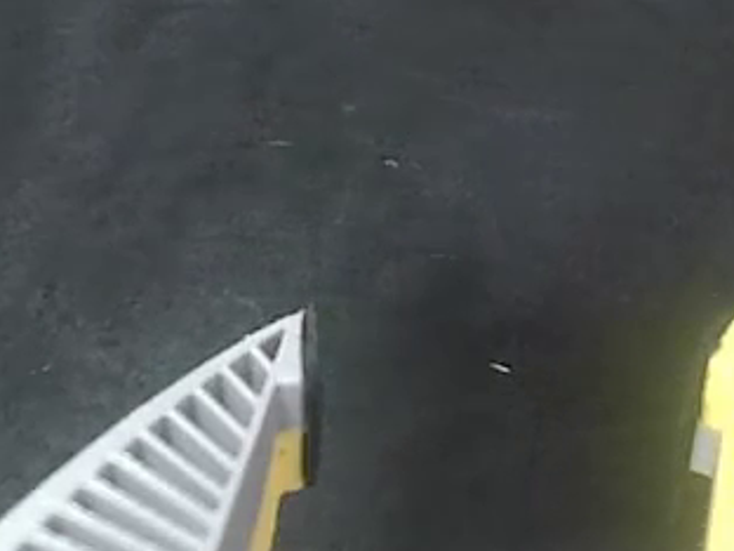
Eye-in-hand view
Depth reading at the spot at (511, 133) in centimetres? No need to be exact. Reply in plain English. -> Around 15 centimetres.
Does the spot at (165, 493) lie farther from the camera than the spot at (612, 382)? Reply YES or NO. -> NO
What distance separates the spot at (132, 286) from the camera in centimetres? No need to be exact. Reply in plain English. -> I'd say 15 centimetres.
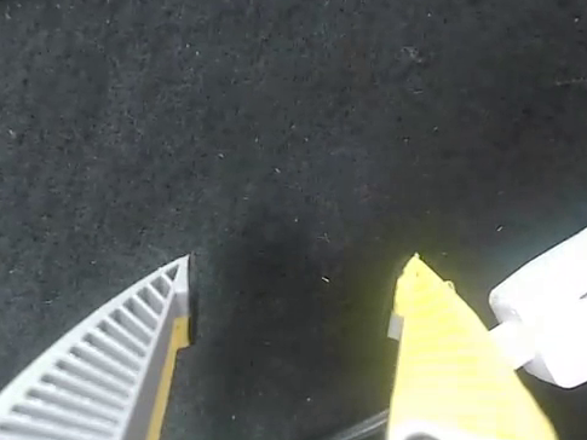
Depth reading at the spot at (265, 393) in centimetres? No need to be exact. Reply in plain English. -> Around 15 centimetres.
What distance separates the spot at (98, 104) from the camera in centimetres? No need to be exact. Reply in plain English. -> I'd say 15 centimetres.
